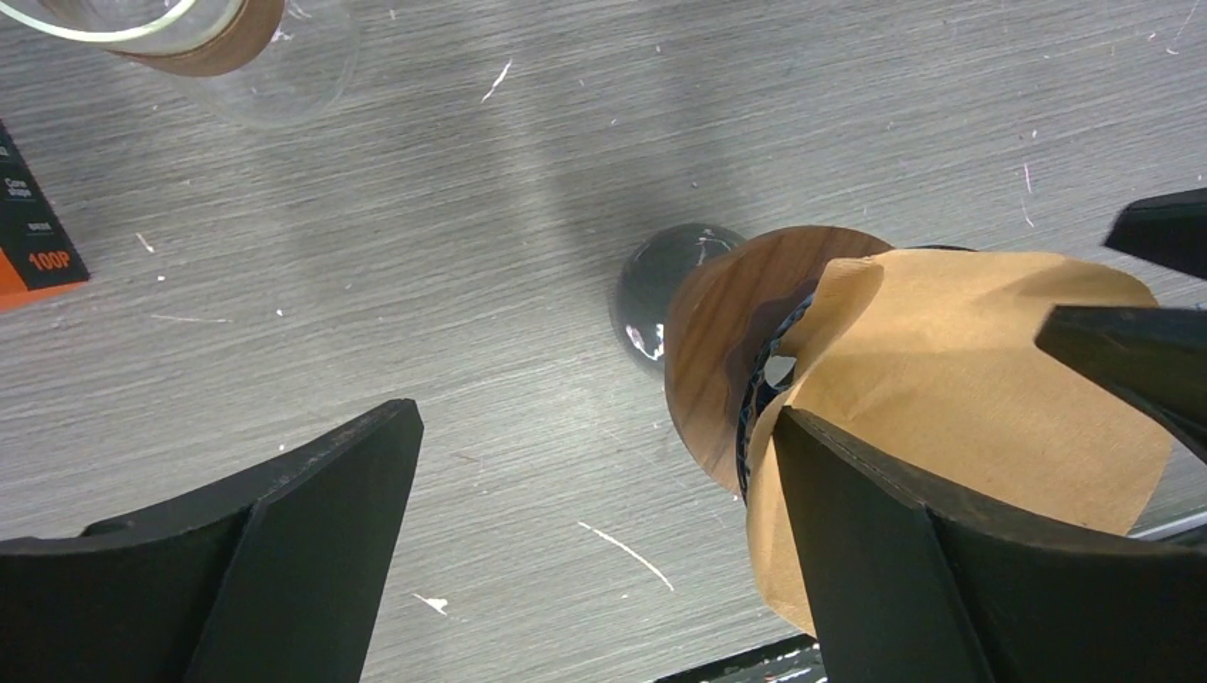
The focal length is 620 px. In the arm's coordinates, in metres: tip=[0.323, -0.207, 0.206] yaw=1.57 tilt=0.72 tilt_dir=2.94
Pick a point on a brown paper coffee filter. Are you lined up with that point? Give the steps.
Brown paper coffee filter: at (928, 376)
Spot straight below the gripper: (535, 320)
Offset right in the picture ≈ 0.086 m
Offset up in the picture ≈ 0.009 m (measured parallel to the ground, though from here the point appears below the landing spot)
Picture right, in the arm's axes = (cos(yaw), sin(yaw)) = (cos(1.57), sin(1.57)) = (0.001, 1.000)
Picture up, in the arm's axes = (-sin(yaw), cos(yaw)) = (-1.000, 0.001)
Move = offset right × picture right + offset up × picture up = 0.086 × (0.001, 1.000) + 0.009 × (-1.000, 0.001) = (-0.009, 0.086) m
Target = tip + move = (0.323, -0.207) + (-0.009, 0.086) = (0.314, -0.121) m
Distance to move = √((-0.009)² + 0.086²) = 0.086 m
Lined up (within 0.02 m)? 0.086 ≥ 0.02, so no
